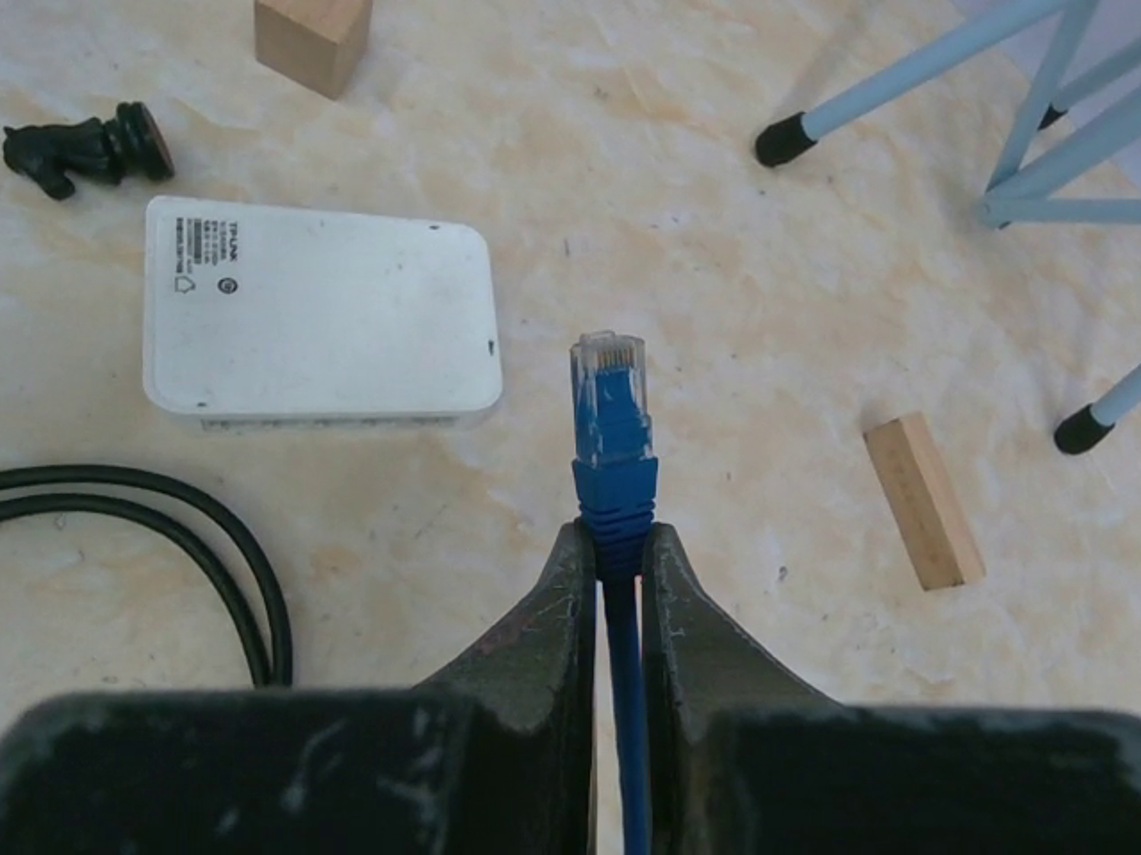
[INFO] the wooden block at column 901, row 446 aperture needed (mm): 27
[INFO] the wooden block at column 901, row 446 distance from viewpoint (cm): 33
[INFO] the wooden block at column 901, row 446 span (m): 0.07
